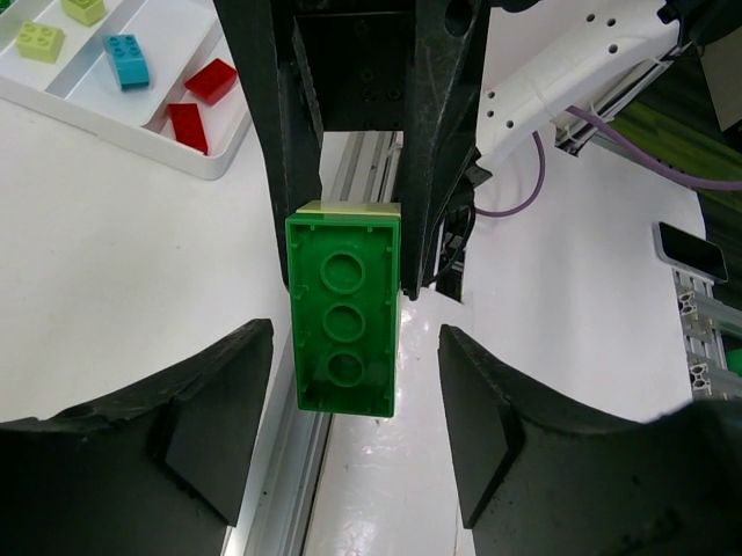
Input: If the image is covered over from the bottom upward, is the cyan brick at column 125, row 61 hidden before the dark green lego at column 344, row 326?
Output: no
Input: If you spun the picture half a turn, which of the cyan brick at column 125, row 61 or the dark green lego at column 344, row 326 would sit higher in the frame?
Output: the dark green lego
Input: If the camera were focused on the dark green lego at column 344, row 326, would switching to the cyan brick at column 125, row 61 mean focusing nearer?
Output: no
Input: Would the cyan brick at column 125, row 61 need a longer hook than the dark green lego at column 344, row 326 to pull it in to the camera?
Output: yes
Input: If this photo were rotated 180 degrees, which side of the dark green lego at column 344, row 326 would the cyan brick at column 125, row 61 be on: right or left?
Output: right
